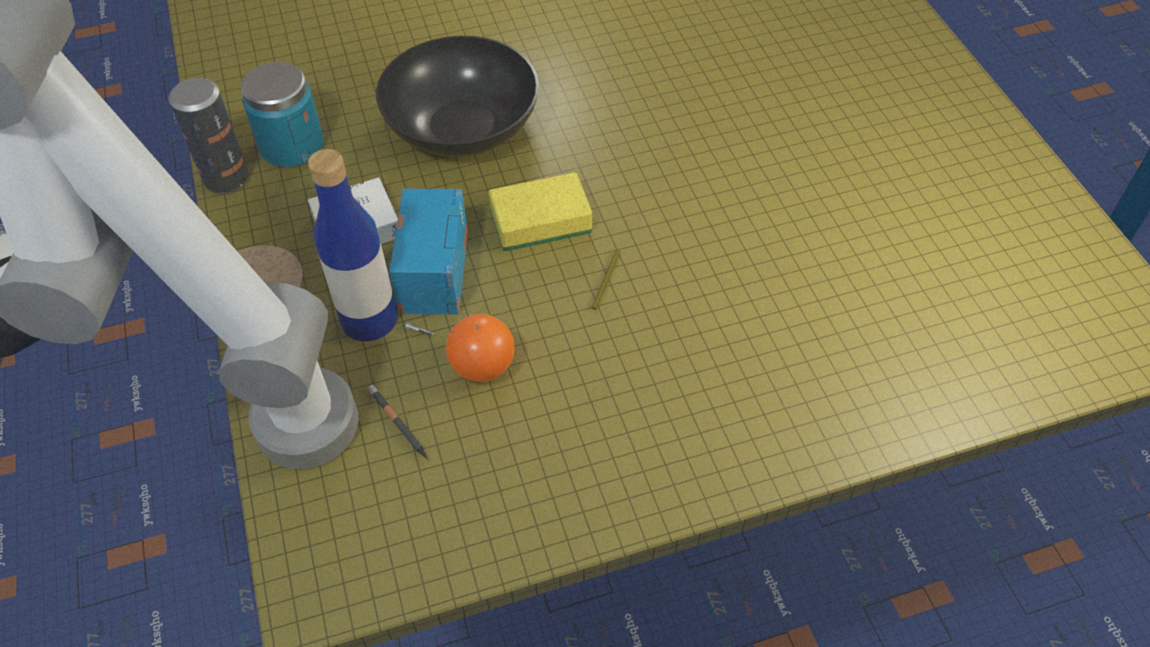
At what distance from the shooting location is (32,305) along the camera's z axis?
774mm

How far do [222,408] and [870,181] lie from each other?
1321mm

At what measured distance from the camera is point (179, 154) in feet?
7.965

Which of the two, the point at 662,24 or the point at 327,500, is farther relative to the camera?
the point at 662,24

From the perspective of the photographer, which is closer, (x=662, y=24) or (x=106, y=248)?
(x=106, y=248)

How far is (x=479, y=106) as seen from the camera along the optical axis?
131.2 centimetres

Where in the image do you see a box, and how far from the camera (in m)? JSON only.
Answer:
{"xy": [429, 251], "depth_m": 1.084}

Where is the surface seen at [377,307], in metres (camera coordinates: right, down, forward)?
(-0.199, -0.016, 1.069)

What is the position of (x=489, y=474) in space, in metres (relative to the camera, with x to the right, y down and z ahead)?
(-0.082, 0.144, 1.009)

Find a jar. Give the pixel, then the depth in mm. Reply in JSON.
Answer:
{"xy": [282, 113], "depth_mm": 1190}

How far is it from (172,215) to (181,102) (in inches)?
15.58

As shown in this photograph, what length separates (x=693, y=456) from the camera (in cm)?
101.9

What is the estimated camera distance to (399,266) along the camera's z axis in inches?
42.23

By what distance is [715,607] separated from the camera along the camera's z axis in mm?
1771

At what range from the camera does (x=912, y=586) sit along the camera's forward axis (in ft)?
5.872

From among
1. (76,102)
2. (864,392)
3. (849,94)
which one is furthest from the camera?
(849,94)

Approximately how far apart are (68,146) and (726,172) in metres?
0.744

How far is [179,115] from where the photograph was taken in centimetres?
113.6

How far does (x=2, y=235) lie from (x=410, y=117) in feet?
1.650
